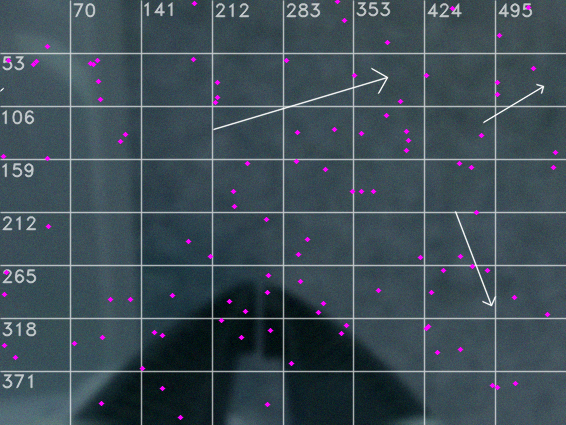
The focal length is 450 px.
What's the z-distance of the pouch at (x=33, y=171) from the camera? about 133 millimeters
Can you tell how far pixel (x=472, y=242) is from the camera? about 138 millimeters
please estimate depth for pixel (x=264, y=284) about 135 millimeters
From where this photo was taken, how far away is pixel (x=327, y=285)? about 136 millimeters
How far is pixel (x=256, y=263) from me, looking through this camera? about 136 millimeters
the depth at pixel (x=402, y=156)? about 142 millimeters
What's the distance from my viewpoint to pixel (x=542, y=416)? about 131 millimeters
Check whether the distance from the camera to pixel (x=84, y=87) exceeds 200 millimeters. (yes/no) no
